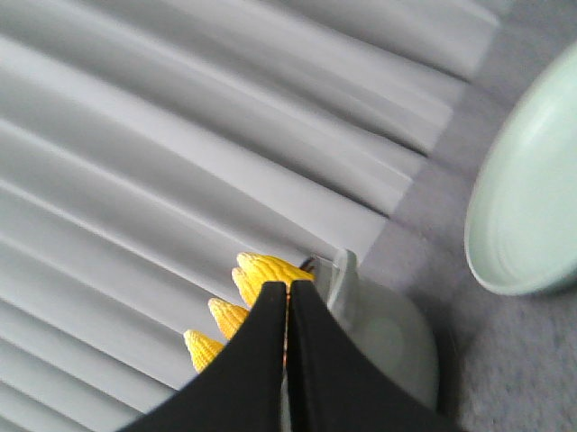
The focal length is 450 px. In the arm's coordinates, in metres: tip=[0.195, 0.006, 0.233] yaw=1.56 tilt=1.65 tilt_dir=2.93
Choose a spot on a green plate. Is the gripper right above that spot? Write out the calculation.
Green plate: at (521, 215)
Going straight down, the gripper lands: right of the image
Offset right in the image ≈ 0.061 m (measured in the arm's xy plane; from this camera angle, the point appears left of the landing spot)
Offset up in the image ≈ 0.238 m
Image right, in the arm's axes = (cos(yaw), sin(yaw)) = (cos(1.56), sin(1.56)) = (0.011, 1.000)
Image up, in the arm's axes = (-sin(yaw), cos(yaw)) = (-1.000, 0.011)
Move = offset right * image right + offset up * image up = 0.061 * (0.011, 1.000) + 0.238 * (-1.000, 0.011) = (-0.237, 0.064) m
Target = tip + move = (0.195, 0.006) + (-0.237, 0.064) = (-0.042, 0.070) m
Length of the move = sqrt((-0.237)^2 + 0.064^2) = 0.245 m
Lined up (within 0.02 m)? 0.245 >= 0.02, so no
